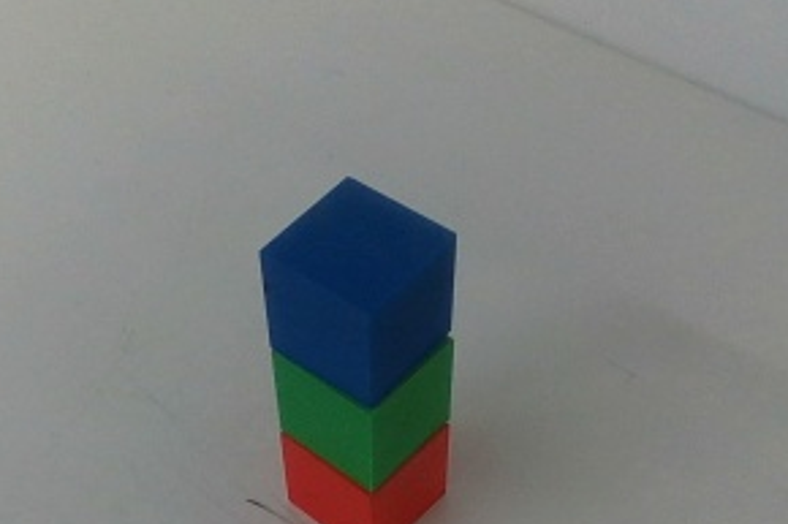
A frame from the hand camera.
Determine the physical width of the blue cube near column 357, row 264. (Unit: cm) 7 cm
